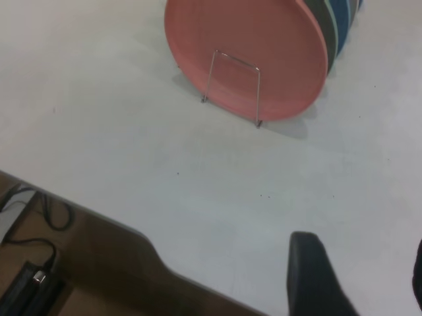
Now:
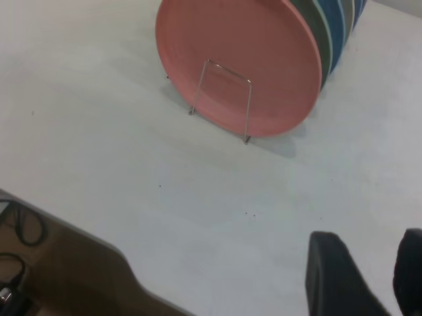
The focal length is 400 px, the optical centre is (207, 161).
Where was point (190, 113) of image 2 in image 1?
[202, 101]
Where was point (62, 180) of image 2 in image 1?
[87, 173]
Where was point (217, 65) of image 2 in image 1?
[226, 55]
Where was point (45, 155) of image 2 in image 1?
[69, 149]
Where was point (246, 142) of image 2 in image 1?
[258, 126]
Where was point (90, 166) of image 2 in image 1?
[111, 158]
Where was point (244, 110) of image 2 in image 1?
[254, 95]
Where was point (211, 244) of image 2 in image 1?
[229, 226]
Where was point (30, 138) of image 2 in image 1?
[54, 135]
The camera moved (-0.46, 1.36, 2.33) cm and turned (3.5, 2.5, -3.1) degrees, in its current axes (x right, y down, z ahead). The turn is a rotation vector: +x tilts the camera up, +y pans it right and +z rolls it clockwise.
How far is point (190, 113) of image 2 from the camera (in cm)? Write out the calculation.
In image 1: (202, 101)
Lens distortion: small
Corrected for the turn = (202, 101) rotated by (-3.5, -2.5, 3.1) degrees = (187, 125)
Disparity in y = 125 - 113 = 12 px
Pixels from centre = 125 - 161 = -36 px
Depth = (focal length * move down - pixels from centre * move ahead) / disparity = (400 * 1.36 - (-36) * 2.33) / 12 = (544 - (-83.88)) / 12 = 627.88 / 12 = 52.3 cm
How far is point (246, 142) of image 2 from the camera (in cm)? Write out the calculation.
In image 1: (258, 126)
Lens distortion: small
Corrected for the turn = (258, 126) rotated by (-3.5, -2.5, 3.1) degrees = (241, 153)
Disparity in y = 153 - 142 = 11 px
Pixels from centre = 153 - 161 = -8 px
Depth = (focal length * move down - pixels from centre * move ahead) / disparity = (400 * 1.36 - (-8) * 2.33) / 11 = (544 - (-18.64)) / 11 = 562.64 / 11 = 51.1 cm
